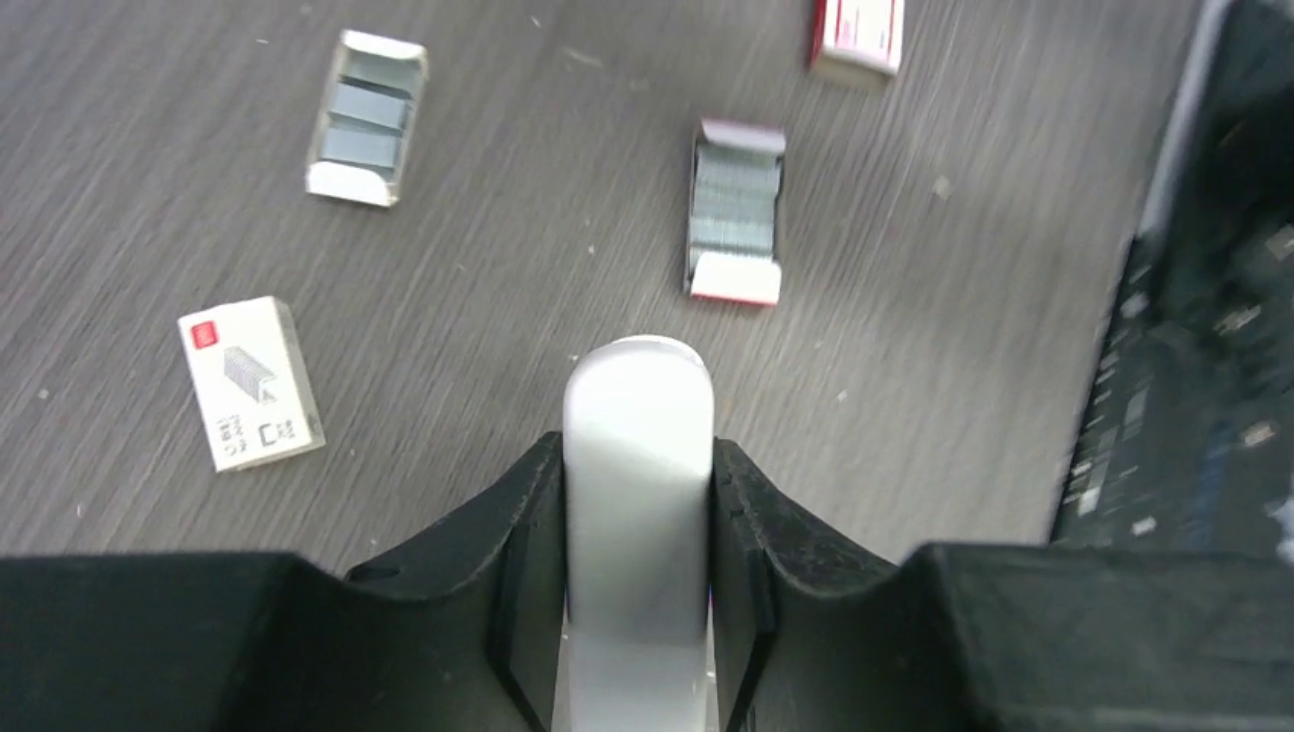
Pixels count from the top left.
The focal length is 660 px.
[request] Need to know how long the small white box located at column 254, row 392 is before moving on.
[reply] 5.6 centimeters
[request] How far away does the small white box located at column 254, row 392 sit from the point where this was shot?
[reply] 22.0 centimeters
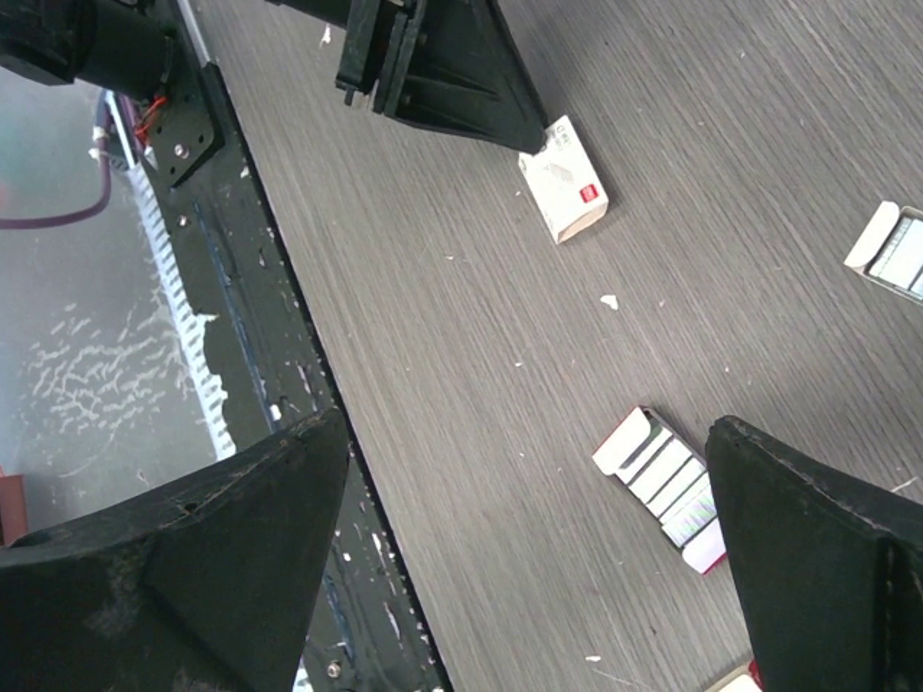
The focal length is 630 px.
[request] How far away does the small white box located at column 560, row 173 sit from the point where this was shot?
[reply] 31.7 centimeters
